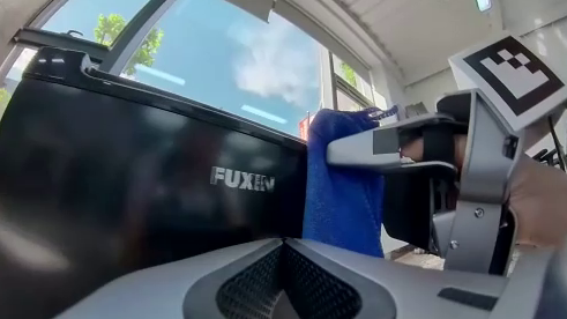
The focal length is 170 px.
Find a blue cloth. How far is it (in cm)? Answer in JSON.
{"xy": [344, 199], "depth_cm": 14.9}
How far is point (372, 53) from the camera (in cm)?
225.7
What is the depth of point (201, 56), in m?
1.036
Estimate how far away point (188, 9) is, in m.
1.015
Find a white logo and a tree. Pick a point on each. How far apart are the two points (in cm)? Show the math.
White logo: at (241, 180), depth ≈ 13.0 cm
Tree: at (151, 41), depth ≈ 83.9 cm
Offset in the image plane ≈ 109.0 cm
Depth offset = 83.9 − 13.0 = 70.9 cm
Distance = √(offset in the image plane² + depth offset²) = √(109.0² + 70.9²) = 130.0 cm
